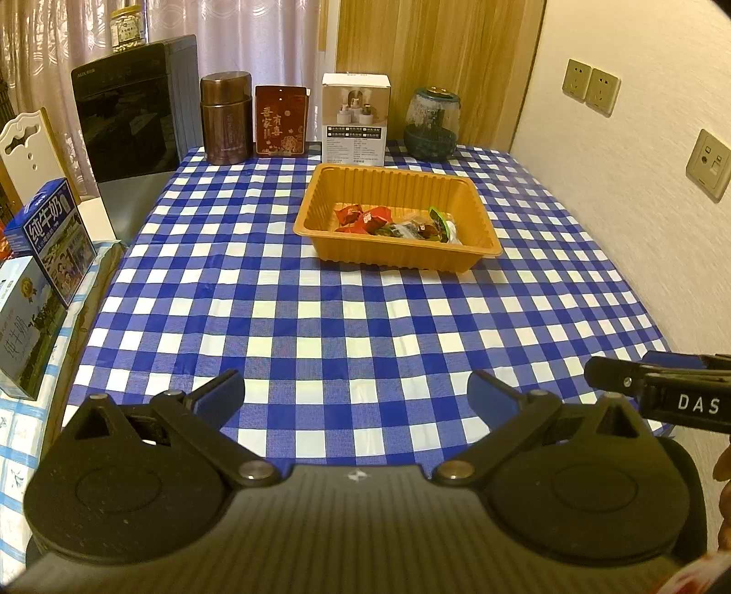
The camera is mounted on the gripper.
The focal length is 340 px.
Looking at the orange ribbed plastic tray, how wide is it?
27.5 centimetres
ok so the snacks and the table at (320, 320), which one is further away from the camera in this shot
The snacks
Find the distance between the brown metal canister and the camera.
59.9 centimetres
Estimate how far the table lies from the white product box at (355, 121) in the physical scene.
43.7 centimetres
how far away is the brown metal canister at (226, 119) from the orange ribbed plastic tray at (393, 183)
36.9 centimetres
